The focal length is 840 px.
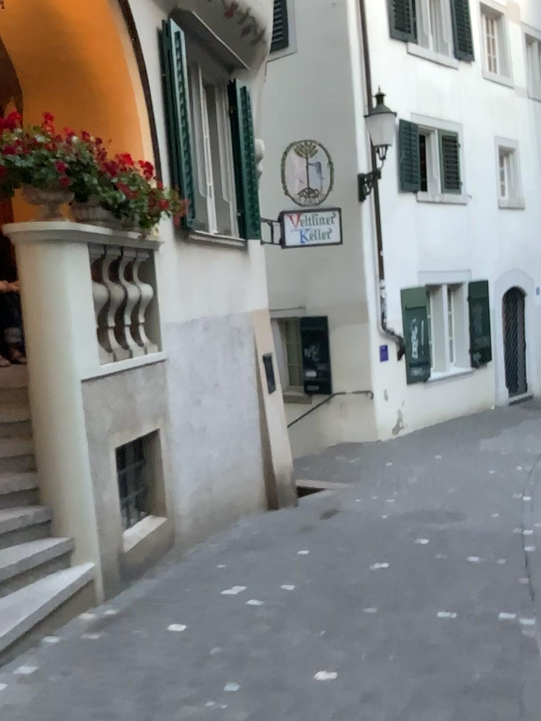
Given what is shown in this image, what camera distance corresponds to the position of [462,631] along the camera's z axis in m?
4.39

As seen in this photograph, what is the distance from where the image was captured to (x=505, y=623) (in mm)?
4490

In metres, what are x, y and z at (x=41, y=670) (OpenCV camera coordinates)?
(-1.07, 1.44, 3.82)

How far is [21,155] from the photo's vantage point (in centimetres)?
469

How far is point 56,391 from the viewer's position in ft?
15.8

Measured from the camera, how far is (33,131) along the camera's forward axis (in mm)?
4781

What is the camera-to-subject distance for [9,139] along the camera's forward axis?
186 inches

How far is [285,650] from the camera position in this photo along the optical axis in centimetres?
409

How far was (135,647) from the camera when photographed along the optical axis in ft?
13.5

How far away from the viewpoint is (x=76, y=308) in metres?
4.86

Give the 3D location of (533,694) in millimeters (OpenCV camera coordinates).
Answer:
(1111, 1413, 3529)
